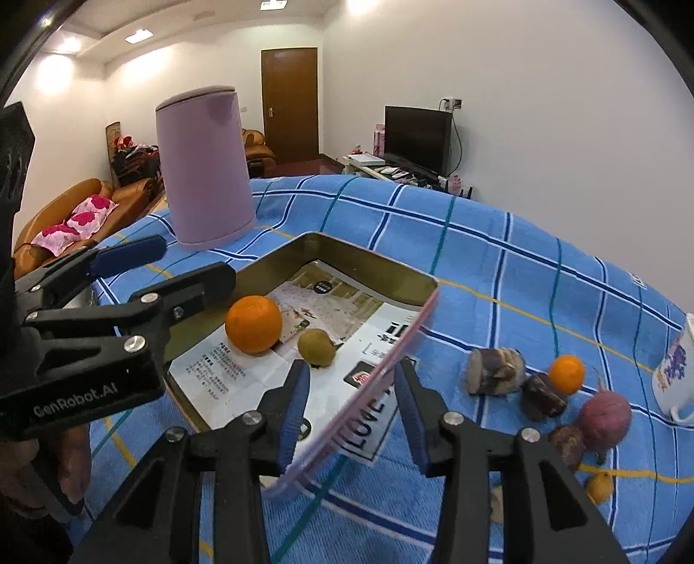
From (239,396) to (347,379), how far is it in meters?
0.08

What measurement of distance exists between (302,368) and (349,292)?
15.8 centimetres

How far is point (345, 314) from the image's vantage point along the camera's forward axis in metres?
0.24

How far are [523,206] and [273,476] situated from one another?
153.5 cm

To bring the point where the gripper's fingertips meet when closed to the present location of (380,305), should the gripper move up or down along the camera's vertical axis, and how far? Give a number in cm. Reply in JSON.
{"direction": "up", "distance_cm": 3.0}

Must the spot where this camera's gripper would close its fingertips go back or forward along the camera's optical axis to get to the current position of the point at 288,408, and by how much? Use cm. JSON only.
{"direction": "back", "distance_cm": 4.3}

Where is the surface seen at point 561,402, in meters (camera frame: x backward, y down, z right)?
(-0.132, 0.073, 0.149)

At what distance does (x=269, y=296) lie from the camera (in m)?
0.26

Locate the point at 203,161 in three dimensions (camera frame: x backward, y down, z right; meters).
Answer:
(-0.271, -0.177, -0.189)

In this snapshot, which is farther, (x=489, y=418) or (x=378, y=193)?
(x=378, y=193)

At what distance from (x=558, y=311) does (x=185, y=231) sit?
0.50 m

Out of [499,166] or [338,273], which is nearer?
[338,273]

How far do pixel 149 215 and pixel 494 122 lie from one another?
163.1 cm

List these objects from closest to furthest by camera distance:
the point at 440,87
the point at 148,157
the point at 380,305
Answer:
the point at 380,305 < the point at 440,87 < the point at 148,157

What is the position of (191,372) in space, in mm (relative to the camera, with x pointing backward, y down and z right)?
(-185, 60, -130)

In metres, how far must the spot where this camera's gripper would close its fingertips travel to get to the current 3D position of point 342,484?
0.08

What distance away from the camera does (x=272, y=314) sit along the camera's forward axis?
7.87 inches

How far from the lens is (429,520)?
0.359 ft

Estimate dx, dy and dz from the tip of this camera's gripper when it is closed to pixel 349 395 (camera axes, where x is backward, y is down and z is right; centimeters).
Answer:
(-5.0, 3.1, -0.2)

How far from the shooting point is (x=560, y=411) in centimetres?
13.2

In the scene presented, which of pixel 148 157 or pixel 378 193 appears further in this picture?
pixel 148 157

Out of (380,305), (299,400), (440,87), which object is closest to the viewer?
(299,400)

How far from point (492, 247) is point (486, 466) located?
288 millimetres

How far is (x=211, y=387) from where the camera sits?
0.18 metres

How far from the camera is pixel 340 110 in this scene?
2.88m

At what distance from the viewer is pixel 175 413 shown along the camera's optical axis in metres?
0.16

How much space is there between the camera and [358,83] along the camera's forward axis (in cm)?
226.4
